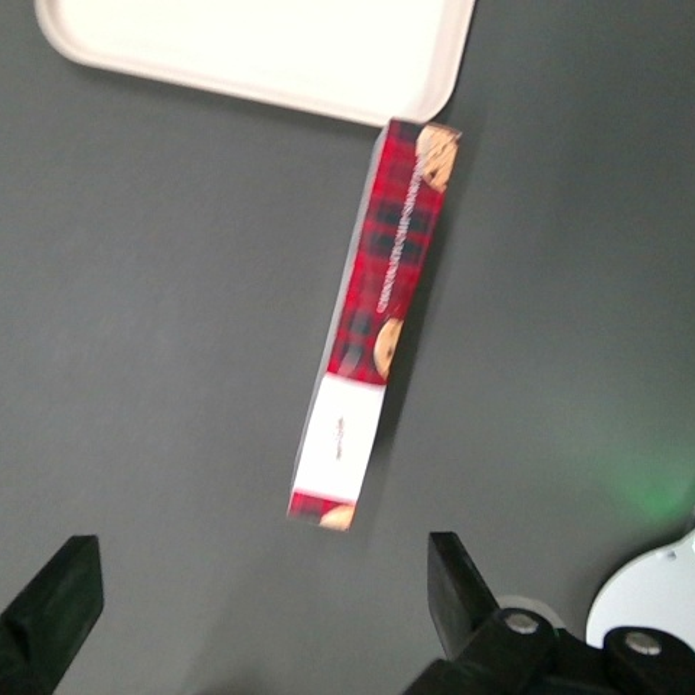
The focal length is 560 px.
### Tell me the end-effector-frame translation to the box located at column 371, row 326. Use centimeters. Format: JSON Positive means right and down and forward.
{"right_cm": 5.2, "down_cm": -4.3, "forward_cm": 15.9}

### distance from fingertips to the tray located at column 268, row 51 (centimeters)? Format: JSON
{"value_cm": 31.9}

